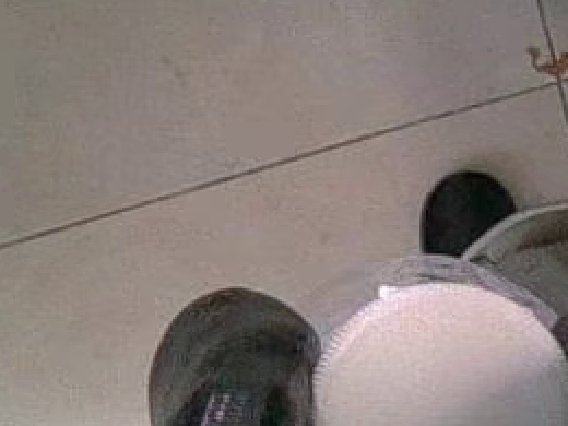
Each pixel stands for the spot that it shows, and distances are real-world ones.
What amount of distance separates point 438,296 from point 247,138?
552 millimetres

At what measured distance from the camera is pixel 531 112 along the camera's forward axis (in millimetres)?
604

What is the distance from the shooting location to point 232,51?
633 millimetres

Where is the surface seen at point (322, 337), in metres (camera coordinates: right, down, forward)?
(0.004, 0.013, 0.091)

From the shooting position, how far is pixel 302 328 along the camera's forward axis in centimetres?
9.5

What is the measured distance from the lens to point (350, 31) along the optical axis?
0.618m

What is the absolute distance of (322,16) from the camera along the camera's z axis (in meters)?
0.620

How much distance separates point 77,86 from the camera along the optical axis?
25.71 inches

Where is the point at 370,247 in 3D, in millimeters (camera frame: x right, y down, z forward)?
(62, 25, 631)

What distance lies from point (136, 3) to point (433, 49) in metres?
0.207

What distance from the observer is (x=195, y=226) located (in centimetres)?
64.9

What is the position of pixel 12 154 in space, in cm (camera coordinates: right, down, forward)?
(-19.3, -4.1, 66.6)

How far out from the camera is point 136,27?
2.106 ft

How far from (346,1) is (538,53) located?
0.135 metres

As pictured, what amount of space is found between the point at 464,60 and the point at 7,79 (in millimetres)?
321

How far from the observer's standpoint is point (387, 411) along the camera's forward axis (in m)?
0.086
